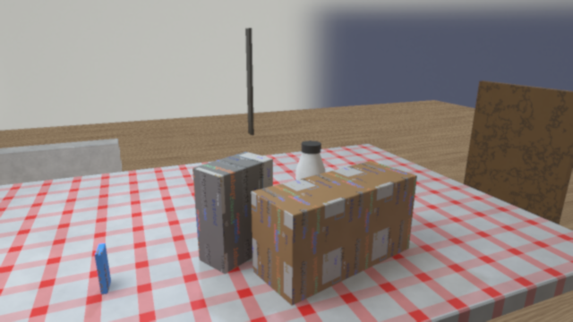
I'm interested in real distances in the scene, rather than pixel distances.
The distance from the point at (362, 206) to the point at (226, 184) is 165 mm.
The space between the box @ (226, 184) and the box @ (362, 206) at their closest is 24 mm.
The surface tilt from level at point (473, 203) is 0°.
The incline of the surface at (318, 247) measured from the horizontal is 90°.
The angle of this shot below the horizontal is 18°.
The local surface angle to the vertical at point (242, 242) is 0°.
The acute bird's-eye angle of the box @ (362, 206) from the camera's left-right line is 36°.
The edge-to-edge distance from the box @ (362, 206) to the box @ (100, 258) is 174 mm.
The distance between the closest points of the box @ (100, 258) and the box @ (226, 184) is 110 mm.
